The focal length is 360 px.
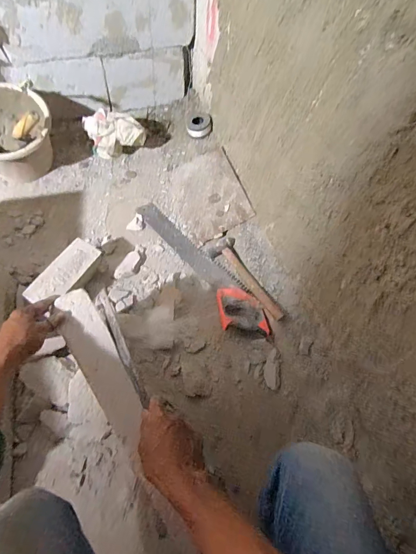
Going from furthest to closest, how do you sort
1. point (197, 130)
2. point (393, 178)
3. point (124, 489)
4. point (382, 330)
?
point (197, 130)
point (124, 489)
point (382, 330)
point (393, 178)

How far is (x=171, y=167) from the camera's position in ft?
4.031

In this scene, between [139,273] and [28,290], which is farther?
[139,273]

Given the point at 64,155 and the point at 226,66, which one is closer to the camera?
the point at 226,66

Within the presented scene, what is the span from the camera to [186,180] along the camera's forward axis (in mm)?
1177

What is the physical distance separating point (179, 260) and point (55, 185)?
0.506m

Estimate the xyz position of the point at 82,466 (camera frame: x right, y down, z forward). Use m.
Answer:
(-0.262, 0.396, 0.752)

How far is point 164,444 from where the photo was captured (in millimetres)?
496

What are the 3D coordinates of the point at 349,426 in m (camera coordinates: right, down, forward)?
(0.301, 0.316, 0.765)

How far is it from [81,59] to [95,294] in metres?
0.773

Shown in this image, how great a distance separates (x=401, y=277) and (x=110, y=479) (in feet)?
2.240

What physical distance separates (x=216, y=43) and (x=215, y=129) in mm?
247

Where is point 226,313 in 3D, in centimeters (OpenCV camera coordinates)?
(4.8, 9.4, 92.7)

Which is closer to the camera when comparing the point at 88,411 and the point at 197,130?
the point at 88,411

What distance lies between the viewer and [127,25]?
1.110 m

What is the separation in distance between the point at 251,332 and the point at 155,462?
0.479 m

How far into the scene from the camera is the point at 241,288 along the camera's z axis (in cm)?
98.1

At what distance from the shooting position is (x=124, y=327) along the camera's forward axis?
0.860 m

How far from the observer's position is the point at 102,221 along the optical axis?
1.110 meters

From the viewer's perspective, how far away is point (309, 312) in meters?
0.872

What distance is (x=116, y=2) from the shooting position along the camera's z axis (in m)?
1.054

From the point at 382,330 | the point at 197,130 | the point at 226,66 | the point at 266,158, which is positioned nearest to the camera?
the point at 382,330

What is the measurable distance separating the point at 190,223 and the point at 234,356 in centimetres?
43.2
